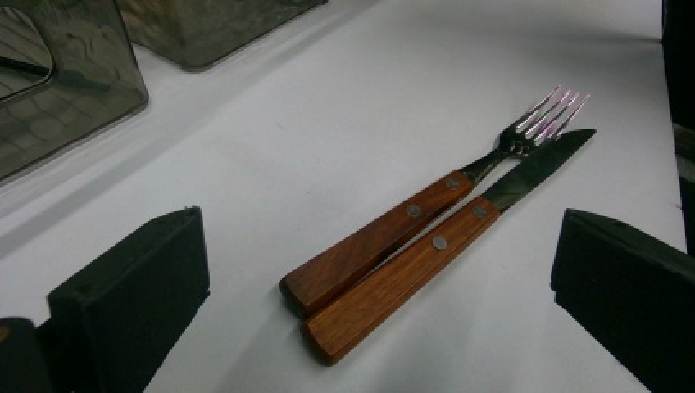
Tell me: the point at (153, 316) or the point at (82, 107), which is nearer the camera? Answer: the point at (153, 316)
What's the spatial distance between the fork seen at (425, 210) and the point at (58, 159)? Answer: 16.0 centimeters
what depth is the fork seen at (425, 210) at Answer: 15.0 centimeters
